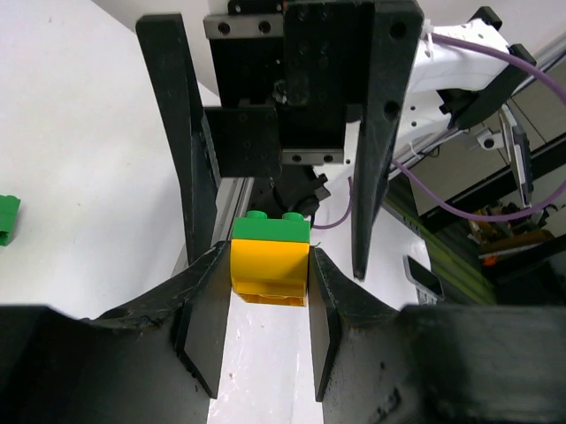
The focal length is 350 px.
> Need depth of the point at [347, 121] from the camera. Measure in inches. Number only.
8.2
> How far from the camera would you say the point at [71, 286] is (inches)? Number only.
14.2
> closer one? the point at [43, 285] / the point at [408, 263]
point at [43, 285]
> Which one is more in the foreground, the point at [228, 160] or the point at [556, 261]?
point at [228, 160]
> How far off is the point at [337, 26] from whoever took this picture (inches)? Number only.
6.3
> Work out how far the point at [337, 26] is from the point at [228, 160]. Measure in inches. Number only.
3.8
